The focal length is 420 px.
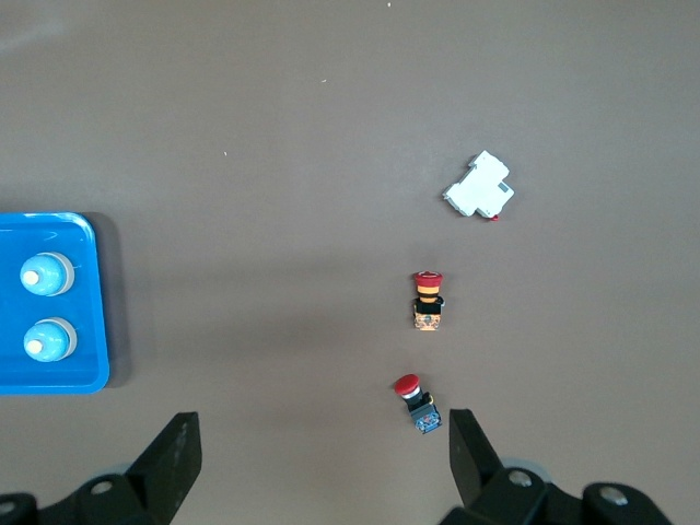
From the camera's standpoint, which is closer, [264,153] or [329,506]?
[264,153]

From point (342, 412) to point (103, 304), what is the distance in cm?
38.9

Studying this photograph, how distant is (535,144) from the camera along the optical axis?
56.5 centimetres

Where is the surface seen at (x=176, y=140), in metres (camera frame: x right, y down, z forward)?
(-0.245, -0.172, 0.586)

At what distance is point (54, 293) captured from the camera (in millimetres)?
595

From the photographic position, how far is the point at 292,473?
647 mm

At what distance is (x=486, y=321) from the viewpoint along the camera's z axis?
1.971 ft

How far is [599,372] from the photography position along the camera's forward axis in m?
0.603

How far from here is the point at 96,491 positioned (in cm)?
10.1

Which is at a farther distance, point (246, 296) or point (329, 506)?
point (329, 506)

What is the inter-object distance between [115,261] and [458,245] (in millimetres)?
494

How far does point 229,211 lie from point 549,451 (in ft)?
1.918

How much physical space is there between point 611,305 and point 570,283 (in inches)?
2.65

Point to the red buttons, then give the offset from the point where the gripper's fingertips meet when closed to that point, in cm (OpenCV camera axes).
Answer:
(427,301), offset (11.2, -0.9, 41.2)

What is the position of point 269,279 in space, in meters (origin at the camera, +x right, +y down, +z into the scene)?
(-0.119, 0.022, 0.606)

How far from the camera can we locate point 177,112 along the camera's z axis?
1.905 feet

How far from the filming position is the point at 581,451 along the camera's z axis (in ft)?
2.035
